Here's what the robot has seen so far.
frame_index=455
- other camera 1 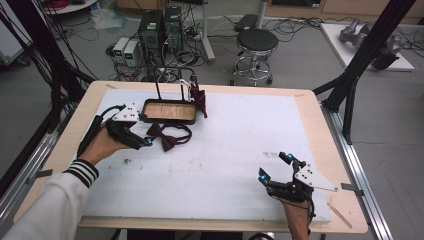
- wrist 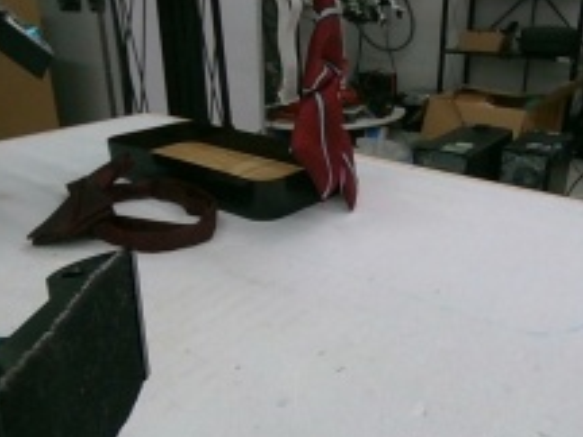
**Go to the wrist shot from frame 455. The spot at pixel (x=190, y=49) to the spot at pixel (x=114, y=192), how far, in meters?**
~1.17 meters

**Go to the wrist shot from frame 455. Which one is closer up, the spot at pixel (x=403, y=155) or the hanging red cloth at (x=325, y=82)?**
the hanging red cloth at (x=325, y=82)

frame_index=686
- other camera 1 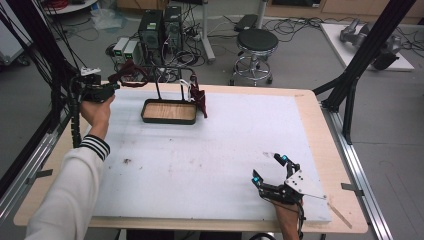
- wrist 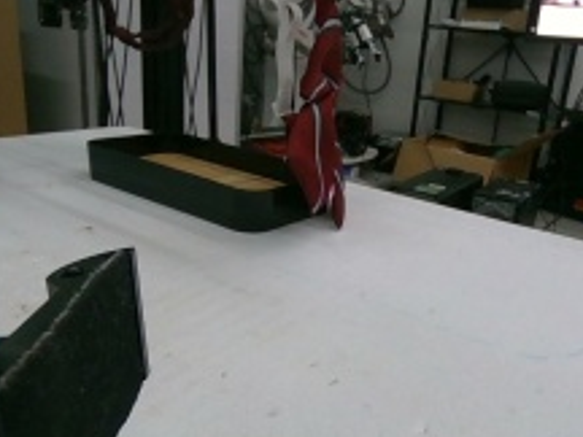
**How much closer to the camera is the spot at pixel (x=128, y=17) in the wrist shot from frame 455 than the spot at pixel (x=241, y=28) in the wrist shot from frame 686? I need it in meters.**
1.18 meters

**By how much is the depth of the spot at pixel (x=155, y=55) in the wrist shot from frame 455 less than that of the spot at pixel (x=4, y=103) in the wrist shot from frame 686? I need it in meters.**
0.43 meters

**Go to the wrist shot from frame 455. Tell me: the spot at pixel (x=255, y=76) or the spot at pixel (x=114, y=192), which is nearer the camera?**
the spot at pixel (x=114, y=192)

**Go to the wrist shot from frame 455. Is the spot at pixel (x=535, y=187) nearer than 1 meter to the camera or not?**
nope

